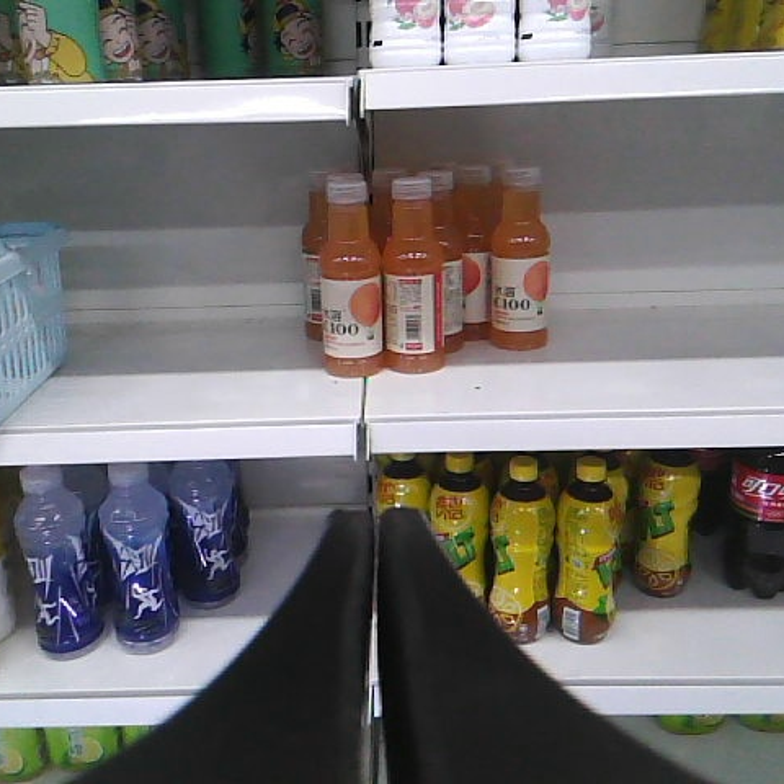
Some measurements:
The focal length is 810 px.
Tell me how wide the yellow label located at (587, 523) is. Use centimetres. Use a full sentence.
The real-world width of the yellow label located at (587, 523) is close to 5.5 cm.

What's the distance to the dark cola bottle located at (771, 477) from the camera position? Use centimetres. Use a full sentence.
The distance between the lens and the dark cola bottle located at (771, 477) is 89.8 cm.

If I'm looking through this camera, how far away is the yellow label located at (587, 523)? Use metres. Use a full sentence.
The z-distance from the camera to the yellow label located at (587, 523) is 0.837 m.

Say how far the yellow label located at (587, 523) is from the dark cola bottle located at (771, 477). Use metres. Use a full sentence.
The distance separating the yellow label located at (587, 523) and the dark cola bottle located at (771, 477) is roughly 0.231 m.

